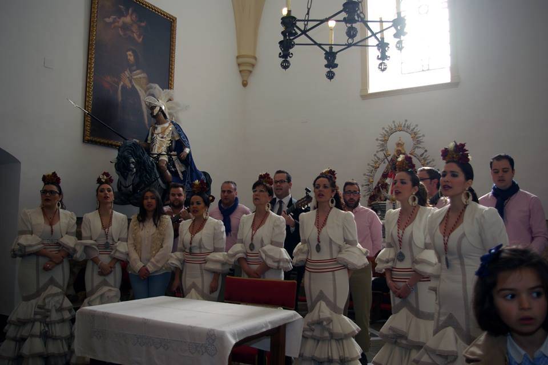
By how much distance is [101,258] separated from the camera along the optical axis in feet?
17.4

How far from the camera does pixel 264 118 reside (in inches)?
444

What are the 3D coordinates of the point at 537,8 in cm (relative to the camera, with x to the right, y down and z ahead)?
(469, -309, 848)

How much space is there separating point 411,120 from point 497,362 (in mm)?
8085

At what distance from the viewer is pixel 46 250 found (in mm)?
5121

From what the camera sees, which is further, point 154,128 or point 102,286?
point 154,128

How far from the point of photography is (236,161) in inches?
443

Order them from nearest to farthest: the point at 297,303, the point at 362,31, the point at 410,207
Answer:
the point at 410,207 → the point at 297,303 → the point at 362,31

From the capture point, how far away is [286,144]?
1095 cm

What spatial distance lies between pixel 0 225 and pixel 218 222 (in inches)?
155

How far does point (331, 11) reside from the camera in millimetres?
10641

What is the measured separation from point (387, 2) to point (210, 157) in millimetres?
5150

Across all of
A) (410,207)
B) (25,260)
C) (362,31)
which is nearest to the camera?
(410,207)

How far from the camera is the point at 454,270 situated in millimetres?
3408

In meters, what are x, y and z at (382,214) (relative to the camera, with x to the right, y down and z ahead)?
(2.00, 0.59, 8.82)

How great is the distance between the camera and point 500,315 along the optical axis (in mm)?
1916

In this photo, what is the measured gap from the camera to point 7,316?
6.66 metres

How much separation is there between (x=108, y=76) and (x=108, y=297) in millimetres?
4364

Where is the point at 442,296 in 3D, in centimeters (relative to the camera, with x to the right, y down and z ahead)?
(120, 82, 340)

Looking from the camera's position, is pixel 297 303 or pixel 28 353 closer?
pixel 28 353

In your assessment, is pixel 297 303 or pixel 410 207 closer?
pixel 410 207

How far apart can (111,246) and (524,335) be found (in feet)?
14.8

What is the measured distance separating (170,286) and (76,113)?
12.1ft
